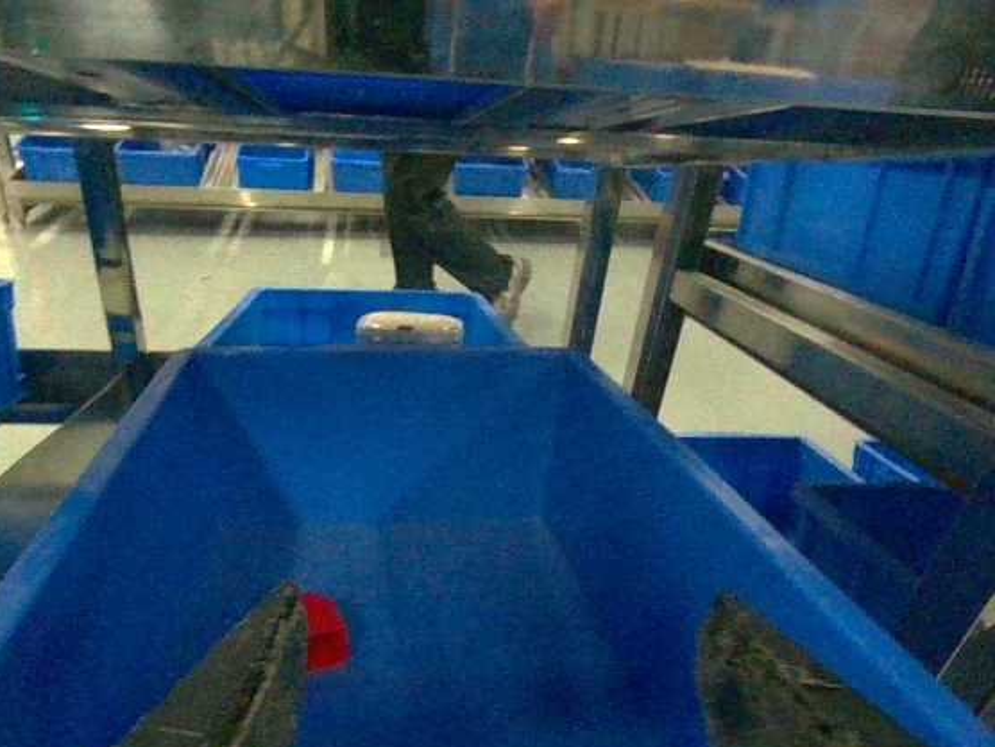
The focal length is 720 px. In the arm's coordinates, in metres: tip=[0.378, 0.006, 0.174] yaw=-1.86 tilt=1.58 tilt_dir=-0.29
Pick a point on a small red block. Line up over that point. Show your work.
Small red block: at (323, 631)
Where the gripper would land: below the picture
Gap right in the picture ~ -0.074 m
Gap up in the picture ~ 0.285 m
Picture right, in the arm's axes = (cos(yaw), sin(yaw)) = (cos(-1.86), sin(-1.86)) = (-0.285, -0.958)
Picture up, in the arm's axes = (-sin(yaw), cos(yaw)) = (0.958, -0.285)
Move = gap right * picture right + gap up * picture up = -0.074 * (-0.285, -0.958) + 0.285 * (0.958, -0.285) = (0.294, -0.010) m
Target = tip + move = (0.378, 0.006) + (0.294, -0.010) = (0.672, -0.004) m
Distance to move = sqrt(0.294**2 + (-0.010)**2) = 0.294 m
Lined up to begin with (within 0.02 m)? 0.294 >= 0.02, so no
